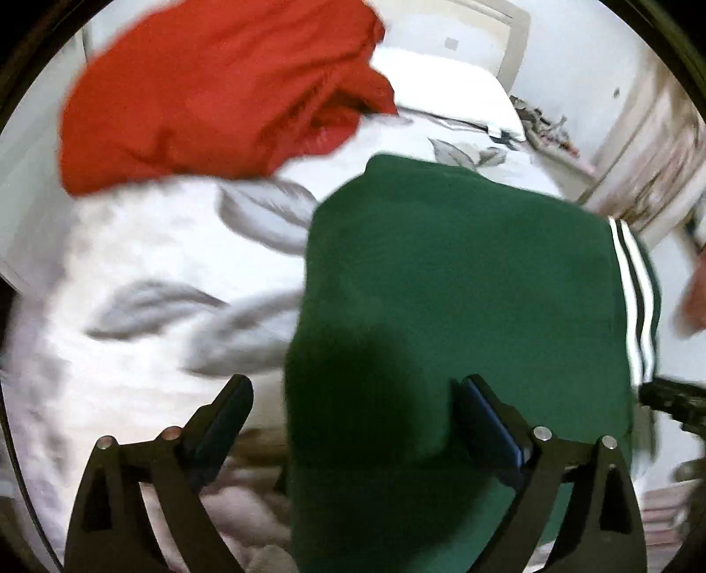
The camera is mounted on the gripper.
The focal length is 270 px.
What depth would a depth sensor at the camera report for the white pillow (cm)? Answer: 66.6
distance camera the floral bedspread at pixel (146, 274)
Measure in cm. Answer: 30.9
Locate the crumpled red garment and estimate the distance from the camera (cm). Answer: (212, 92), 34.6 centimetres
